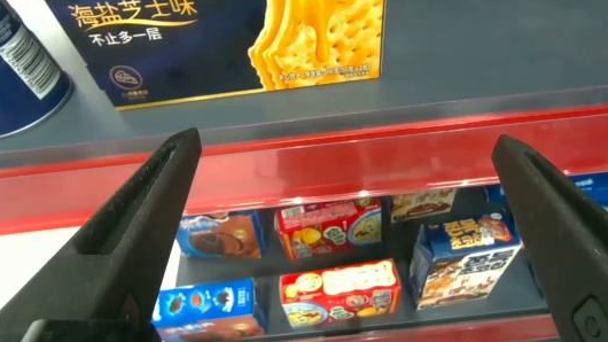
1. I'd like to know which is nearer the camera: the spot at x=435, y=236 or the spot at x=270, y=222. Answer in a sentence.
Comparing how far the spot at x=435, y=236 and the spot at x=270, y=222 are from the camera, the nearer is the spot at x=435, y=236.
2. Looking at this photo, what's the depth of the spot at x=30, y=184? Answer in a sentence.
In this image, the depth of the spot at x=30, y=184 is roughly 8.4 inches.
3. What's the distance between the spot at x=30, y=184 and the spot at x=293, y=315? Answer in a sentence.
A straight line from the spot at x=30, y=184 to the spot at x=293, y=315 would be 13.7 inches long.
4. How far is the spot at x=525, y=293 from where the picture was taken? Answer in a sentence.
The estimated depth of the spot at x=525, y=293 from the camera is 20.0 inches.
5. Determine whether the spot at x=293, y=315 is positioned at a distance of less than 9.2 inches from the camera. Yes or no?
no
